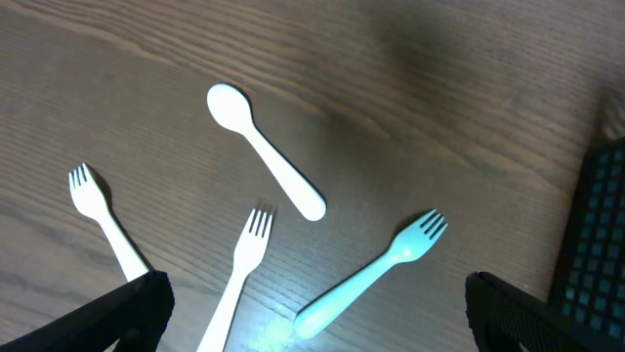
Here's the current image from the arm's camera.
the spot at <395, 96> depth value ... 292 mm
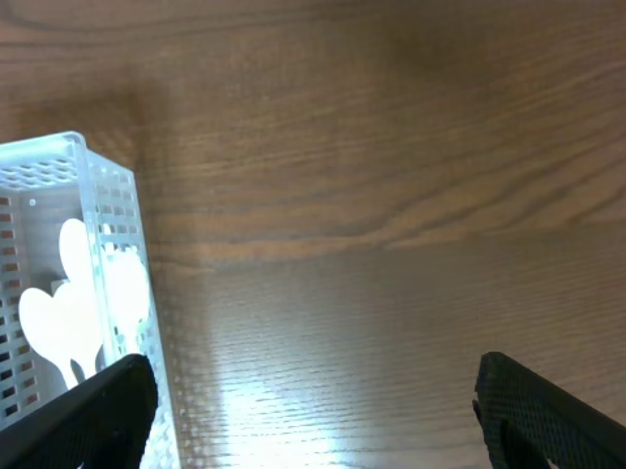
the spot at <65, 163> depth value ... 296 mm
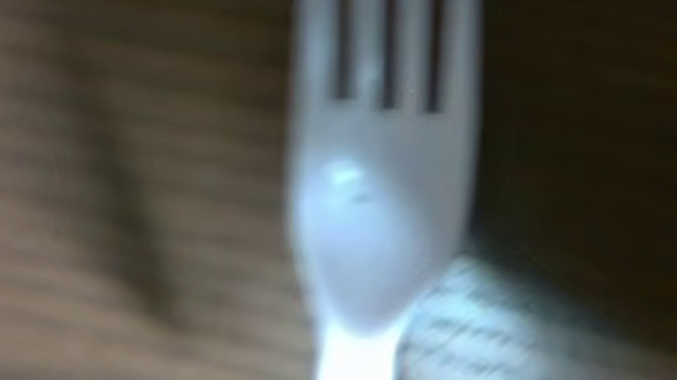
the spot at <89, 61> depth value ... 98 mm
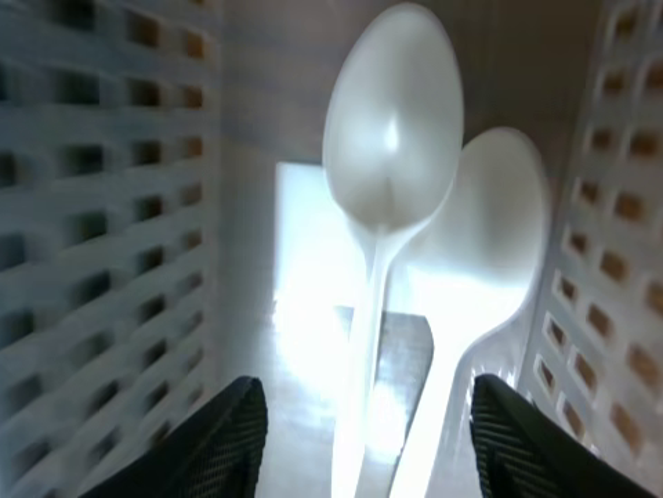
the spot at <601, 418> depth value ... 94 mm
